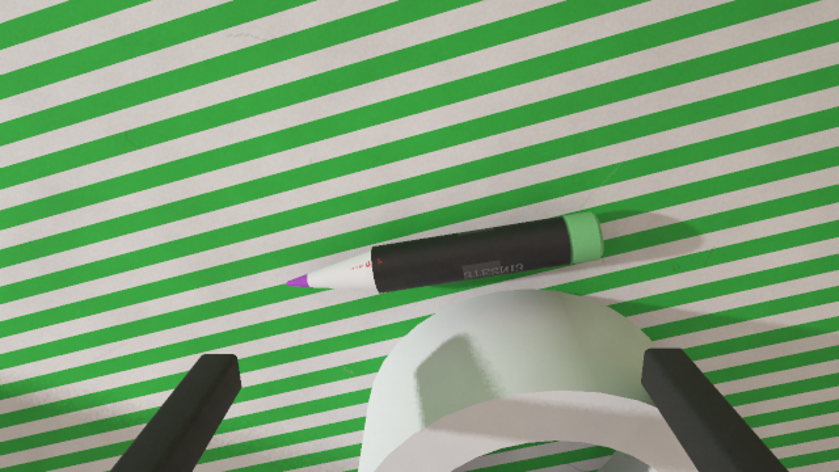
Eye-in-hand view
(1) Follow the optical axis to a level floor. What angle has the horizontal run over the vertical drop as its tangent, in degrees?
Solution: about 23 deg
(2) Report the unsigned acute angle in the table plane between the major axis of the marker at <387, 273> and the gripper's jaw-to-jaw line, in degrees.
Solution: about 9 deg
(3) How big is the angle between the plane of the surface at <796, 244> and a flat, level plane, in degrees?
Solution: about 0 deg
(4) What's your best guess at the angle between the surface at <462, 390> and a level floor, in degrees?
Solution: about 90 deg
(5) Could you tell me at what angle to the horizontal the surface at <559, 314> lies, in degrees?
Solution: about 90 deg
